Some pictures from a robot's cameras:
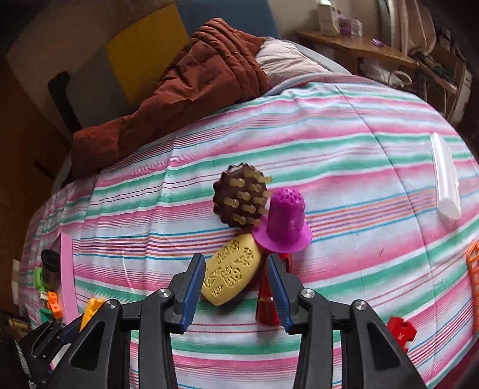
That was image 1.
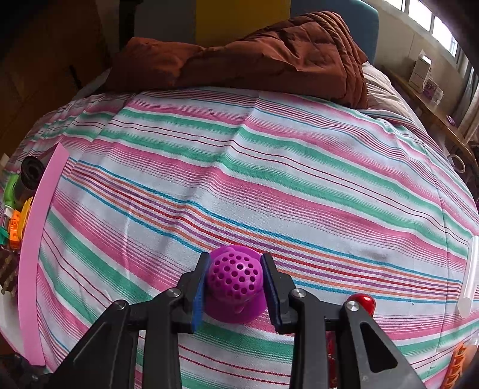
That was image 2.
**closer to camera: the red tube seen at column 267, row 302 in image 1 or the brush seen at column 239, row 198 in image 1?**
The red tube.

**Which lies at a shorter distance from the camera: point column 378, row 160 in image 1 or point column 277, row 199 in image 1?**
Point column 277, row 199 in image 1.

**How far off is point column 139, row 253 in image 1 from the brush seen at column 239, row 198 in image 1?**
14.8 centimetres.

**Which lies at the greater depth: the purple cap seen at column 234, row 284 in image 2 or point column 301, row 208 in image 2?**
Point column 301, row 208 in image 2.

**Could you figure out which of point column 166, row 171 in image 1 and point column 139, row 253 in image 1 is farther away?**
Point column 166, row 171 in image 1.

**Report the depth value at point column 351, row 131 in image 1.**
21.0 centimetres.

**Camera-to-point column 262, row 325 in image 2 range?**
10.3 centimetres.

